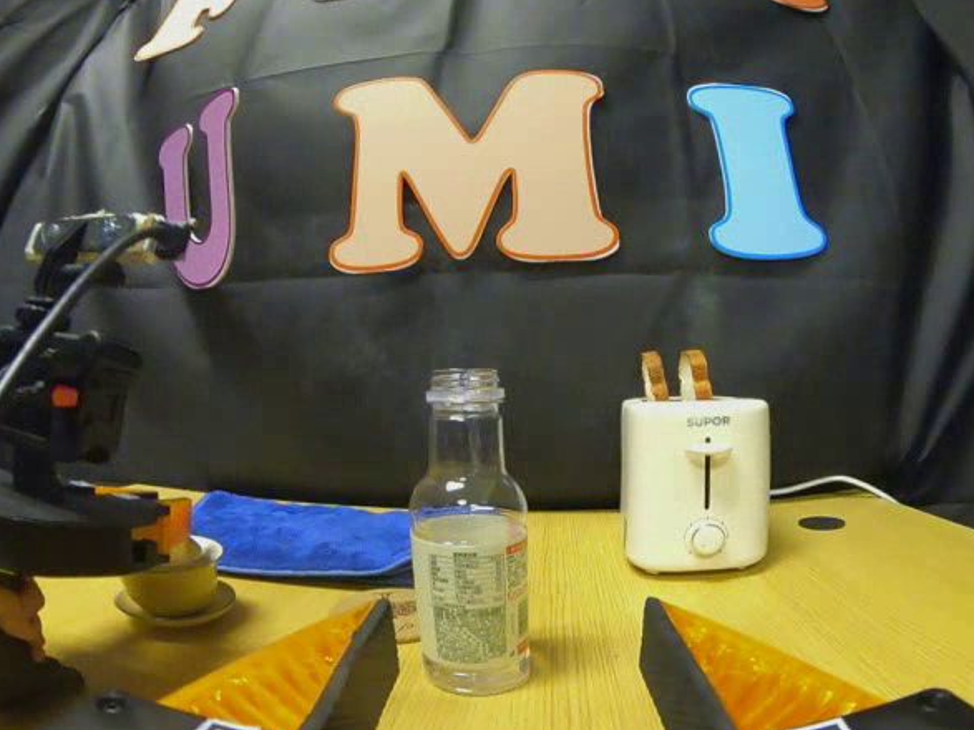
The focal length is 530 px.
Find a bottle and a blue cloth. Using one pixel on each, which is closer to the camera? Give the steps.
Bottle: pixel (465, 498), depth ≈ 25.5 cm
Blue cloth: pixel (287, 540), depth ≈ 44.8 cm
Depths: 25.5 < 44.8
Closer to the camera: bottle
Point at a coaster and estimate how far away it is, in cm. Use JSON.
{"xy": [214, 611], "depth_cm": 28.9}
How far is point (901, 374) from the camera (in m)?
0.631
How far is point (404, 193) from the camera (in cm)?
63.1
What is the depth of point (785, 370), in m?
0.639
